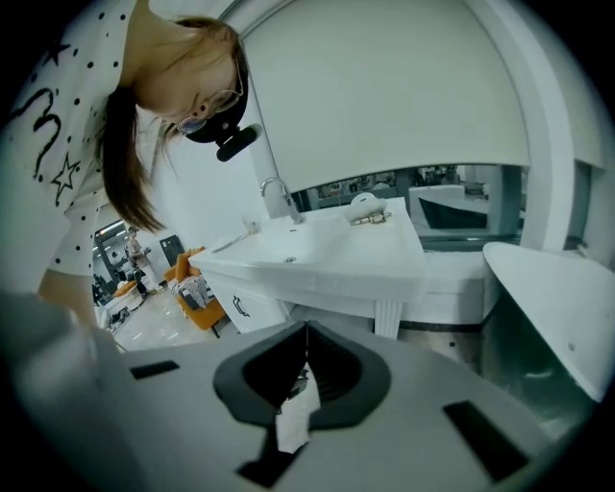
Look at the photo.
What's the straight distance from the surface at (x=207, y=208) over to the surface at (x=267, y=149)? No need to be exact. 92 centimetres
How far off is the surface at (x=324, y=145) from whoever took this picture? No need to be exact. 72 centimetres
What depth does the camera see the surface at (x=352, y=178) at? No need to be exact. 74 centimetres
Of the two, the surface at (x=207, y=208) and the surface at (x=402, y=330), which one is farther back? The surface at (x=207, y=208)
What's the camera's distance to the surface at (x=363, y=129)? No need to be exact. 59 centimetres
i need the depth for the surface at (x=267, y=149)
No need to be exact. 88 centimetres
